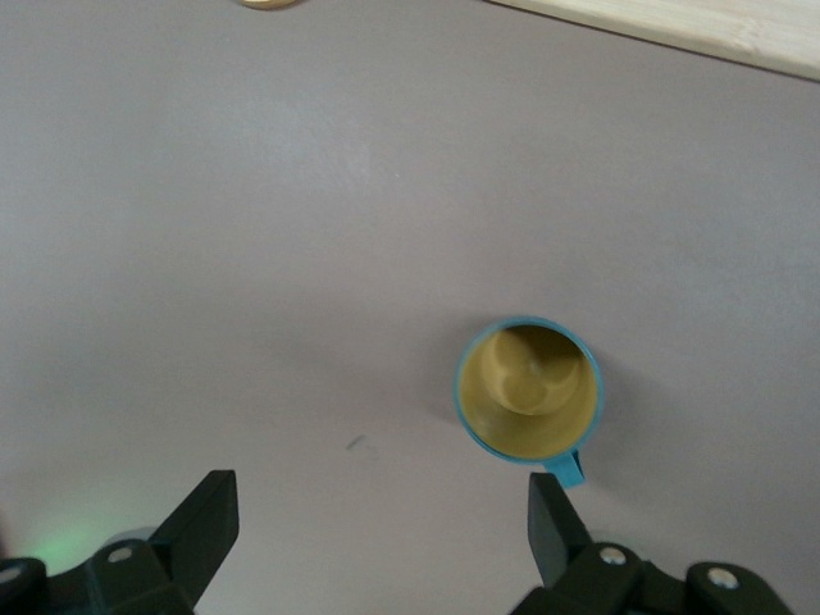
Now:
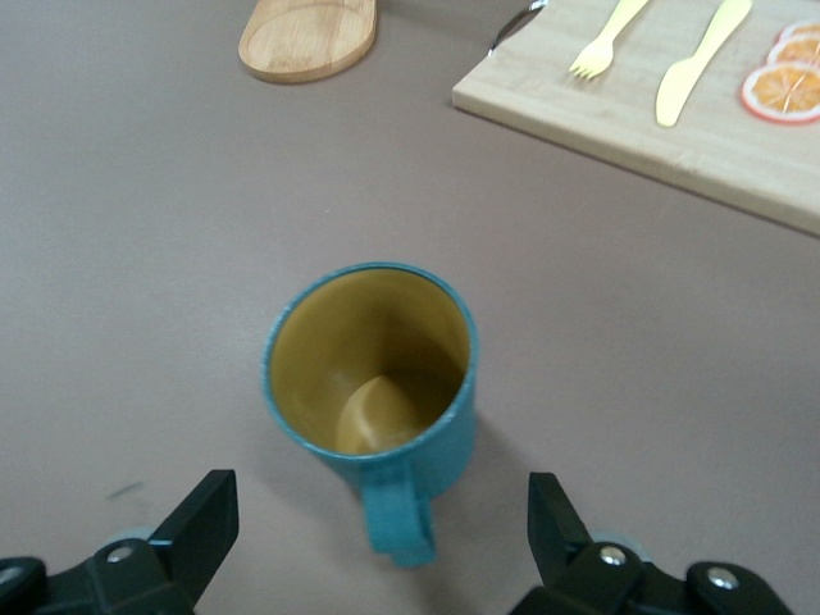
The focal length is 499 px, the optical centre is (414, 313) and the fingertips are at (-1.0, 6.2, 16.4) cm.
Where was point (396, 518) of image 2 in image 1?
[567, 477]
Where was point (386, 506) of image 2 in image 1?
[561, 474]
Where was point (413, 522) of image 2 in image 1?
[575, 474]
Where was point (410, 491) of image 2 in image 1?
[573, 463]
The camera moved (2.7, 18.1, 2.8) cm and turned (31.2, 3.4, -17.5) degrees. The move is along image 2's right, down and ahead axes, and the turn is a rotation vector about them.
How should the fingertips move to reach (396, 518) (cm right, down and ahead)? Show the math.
Match in image 1: (567, 477)
Lens distortion: small
With the camera's turn undone = (567, 477) rotated by (-31.2, -3.4, 17.5) degrees = (464, 947)
Shift in y = 947 − 518 = 429 px
Pixels from centre = 947 − 313 = 634 px
Depth = (focal length × move down − pixels from centre × move ahead) ÷ shift = (499 × 18.1 − 634 × 2.8) ÷ 429 = (9031.9 − 1775.2) ÷ 429 = 7256.7 ÷ 429 = 16.9 cm
Right of the camera = (x − centre x) × depth ÷ focal length = (396 − 414) × 16.9 ÷ 499 = -0.6 cm
Down from the camera = (y − centre y) × depth ÷ focal length = (518 − 313) × 16.9 ÷ 499 = 6.9 cm
Offset = (right, down, depth) − fingertips = (-0.6, 6.9, 16.9) − (-1.0, 6.2, 16.4) = (0.4, 0.7, 0.5) cm
Between the fingers? yes
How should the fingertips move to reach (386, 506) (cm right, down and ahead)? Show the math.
Match in image 1: (561, 474)
Lens distortion: small
With the camera's turn undone = (561, 474) rotated by (-31.2, -3.4, 17.5) degrees = (456, 938)
Shift in y = 938 − 506 = 432 px
Pixels from centre = 938 − 313 = 625 px
Depth = (focal length × move down − pixels from centre × move ahead) ÷ shift = (499 × 18.1 − 625 × 2.8) ÷ 432 = (9031.9 − 1750) ÷ 432 = 7281.9 ÷ 432 = 16.9 cm
Right of the camera = (x − centre x) × depth ÷ focal length = (386 − 414) × 16.9 ÷ 499 = -0.9 cm
Down from the camera = (y − centre y) × depth ÷ focal length = (506 − 313) × 16.9 ÷ 499 = 6.5 cm
Offset = (right, down, depth) − fingertips = (-0.9, 6.5, 16.9) − (-1.0, 6.2, 16.4) = (0.1, 0.3, 0.5) cm
Between the fingers? yes
